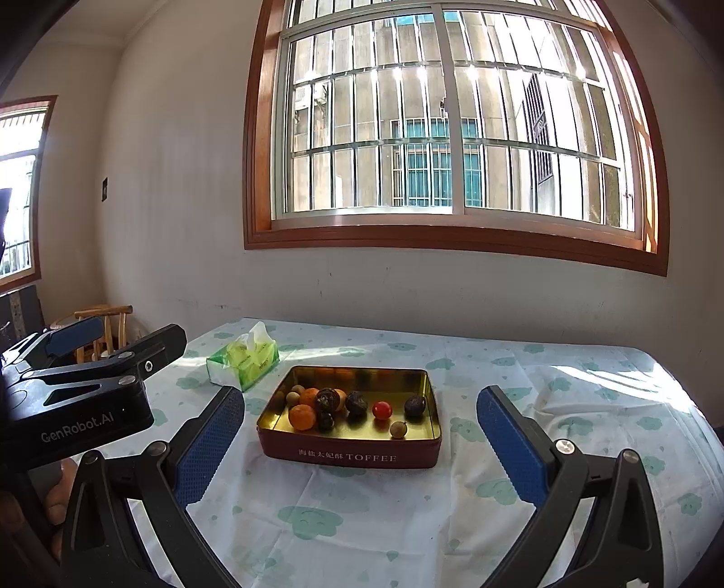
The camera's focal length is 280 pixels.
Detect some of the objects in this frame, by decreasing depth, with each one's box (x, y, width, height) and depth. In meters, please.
- green tissue pack: [206, 322, 73, 69]; 0.479 m
- small tan round fruit: [286, 391, 14, 17]; 0.430 m
- orange fruit: [300, 388, 19, 20]; 0.414 m
- dark brown round fruit: [345, 391, 23, 26]; 0.406 m
- dark brown round fruit: [404, 395, 22, 24]; 0.406 m
- red tomato: [372, 401, 20, 19]; 0.398 m
- dark brown round fruit: [315, 388, 25, 25]; 0.390 m
- dark brown round fruit: [317, 411, 17, 21]; 0.383 m
- orange fruit: [288, 404, 28, 27]; 0.372 m
- small tan round fruit: [390, 421, 17, 18]; 0.353 m

